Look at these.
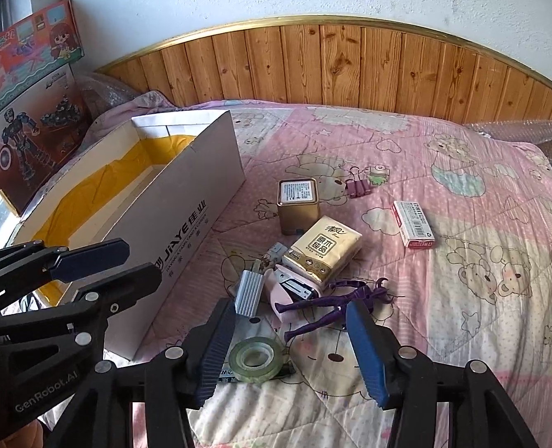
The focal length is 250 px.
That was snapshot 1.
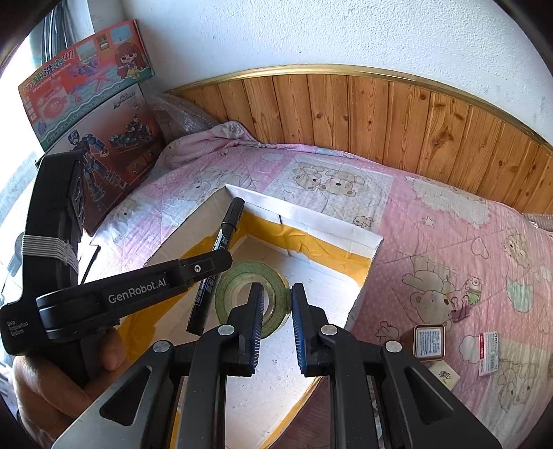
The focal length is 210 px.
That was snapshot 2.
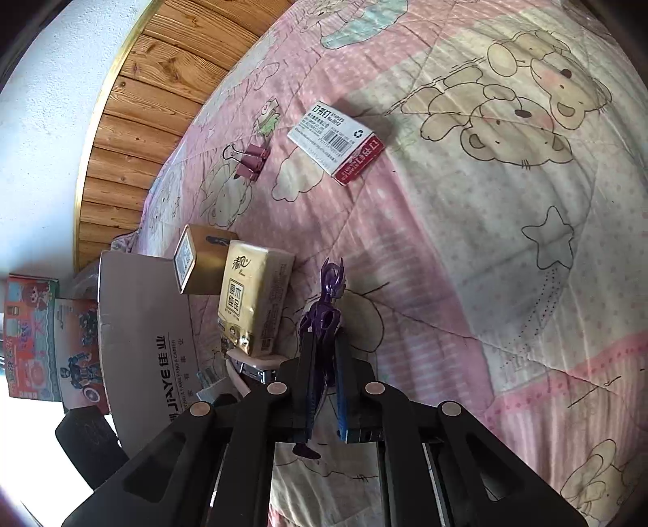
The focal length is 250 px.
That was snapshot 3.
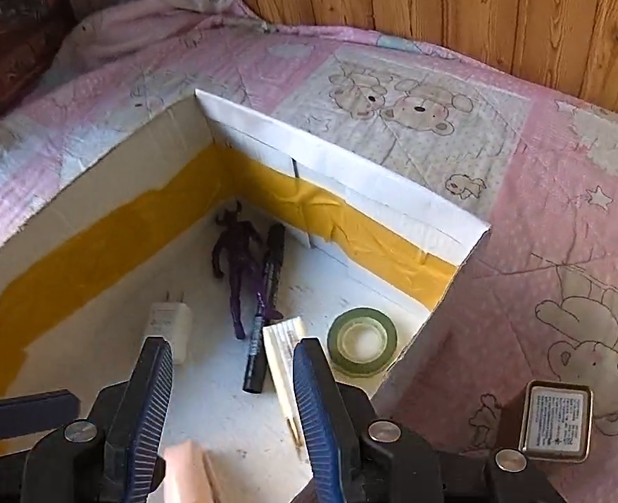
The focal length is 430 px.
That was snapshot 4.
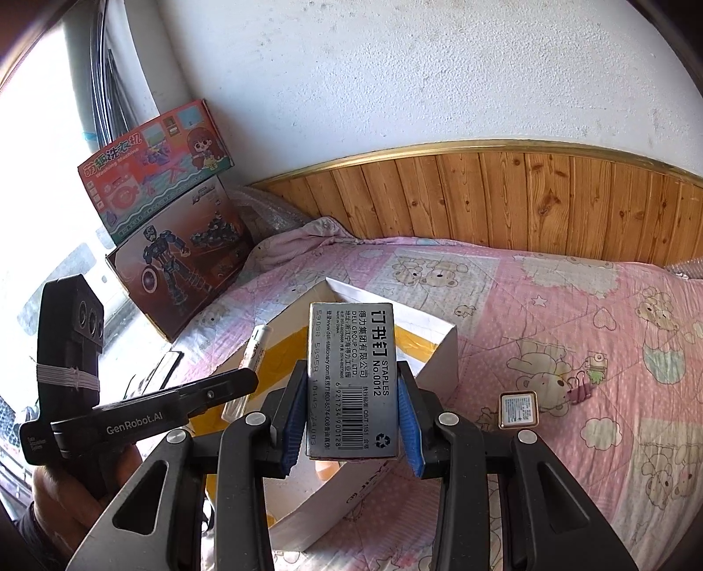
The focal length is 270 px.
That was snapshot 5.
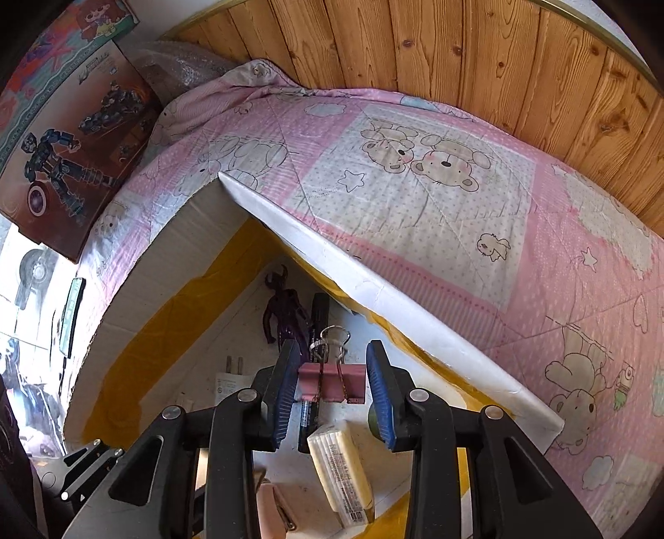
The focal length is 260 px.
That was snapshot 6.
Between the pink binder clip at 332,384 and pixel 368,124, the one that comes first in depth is the pink binder clip at 332,384.
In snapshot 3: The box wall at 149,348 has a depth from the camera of 0.22 m.
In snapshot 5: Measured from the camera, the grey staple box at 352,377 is 0.11 m away.
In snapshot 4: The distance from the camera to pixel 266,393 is 0.28 m.
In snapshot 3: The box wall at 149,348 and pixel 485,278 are 0.30 m apart.
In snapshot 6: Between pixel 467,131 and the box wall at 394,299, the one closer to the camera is the box wall at 394,299.
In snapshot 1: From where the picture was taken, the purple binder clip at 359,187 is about 0.34 m away.
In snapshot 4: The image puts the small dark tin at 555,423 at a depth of 0.20 m.
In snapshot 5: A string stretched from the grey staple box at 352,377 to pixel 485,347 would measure 0.32 m.
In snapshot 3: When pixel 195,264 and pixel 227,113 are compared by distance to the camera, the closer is pixel 195,264.
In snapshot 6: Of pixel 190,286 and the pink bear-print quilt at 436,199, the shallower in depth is pixel 190,286.
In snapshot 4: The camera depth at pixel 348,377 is 0.28 m.
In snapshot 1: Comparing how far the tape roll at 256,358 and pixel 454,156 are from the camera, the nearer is the tape roll at 256,358.
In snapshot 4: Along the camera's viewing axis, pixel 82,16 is 0.61 m out.
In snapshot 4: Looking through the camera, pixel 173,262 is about 0.35 m away.
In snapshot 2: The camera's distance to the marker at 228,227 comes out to 0.19 m.
